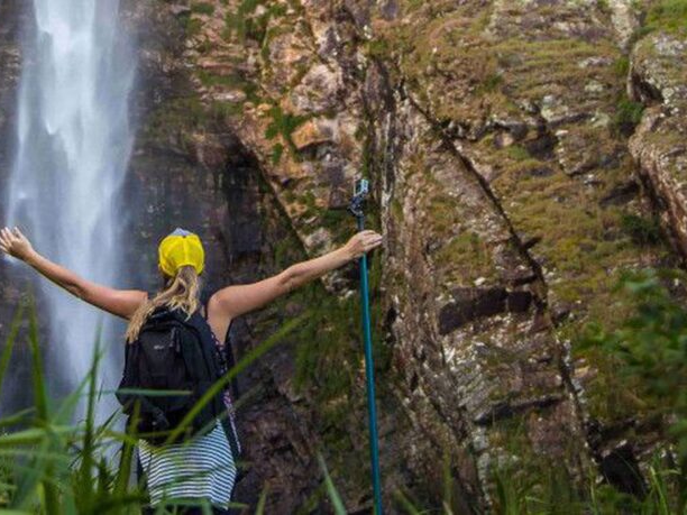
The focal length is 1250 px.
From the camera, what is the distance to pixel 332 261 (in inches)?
224

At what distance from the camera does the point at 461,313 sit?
38.2 ft

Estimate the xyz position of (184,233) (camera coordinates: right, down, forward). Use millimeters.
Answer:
(-678, -101, 5340)

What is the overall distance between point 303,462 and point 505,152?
5565mm

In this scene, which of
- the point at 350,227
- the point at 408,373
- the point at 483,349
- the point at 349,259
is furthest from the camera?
the point at 350,227

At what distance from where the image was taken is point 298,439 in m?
15.9

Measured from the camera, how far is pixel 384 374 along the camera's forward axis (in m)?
14.6

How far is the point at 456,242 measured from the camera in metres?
12.0

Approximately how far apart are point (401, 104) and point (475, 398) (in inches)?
181

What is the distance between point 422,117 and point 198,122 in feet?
17.6

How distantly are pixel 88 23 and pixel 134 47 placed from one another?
4.10ft

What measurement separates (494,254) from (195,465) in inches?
289

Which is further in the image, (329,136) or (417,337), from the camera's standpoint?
(329,136)

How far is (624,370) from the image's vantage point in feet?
7.86

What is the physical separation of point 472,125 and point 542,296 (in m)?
2.37

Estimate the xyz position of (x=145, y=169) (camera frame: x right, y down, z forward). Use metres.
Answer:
(-2.90, -1.28, 18.35)

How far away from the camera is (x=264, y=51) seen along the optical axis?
709 inches

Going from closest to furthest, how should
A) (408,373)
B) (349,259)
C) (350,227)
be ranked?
(349,259) → (408,373) → (350,227)

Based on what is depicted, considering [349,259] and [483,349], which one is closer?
[349,259]

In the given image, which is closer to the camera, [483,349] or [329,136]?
[483,349]

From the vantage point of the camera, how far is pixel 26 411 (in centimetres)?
227

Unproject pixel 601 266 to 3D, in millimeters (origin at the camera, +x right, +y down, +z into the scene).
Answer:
(2223, 77, 10739)

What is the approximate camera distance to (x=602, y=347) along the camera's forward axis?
99.9 inches
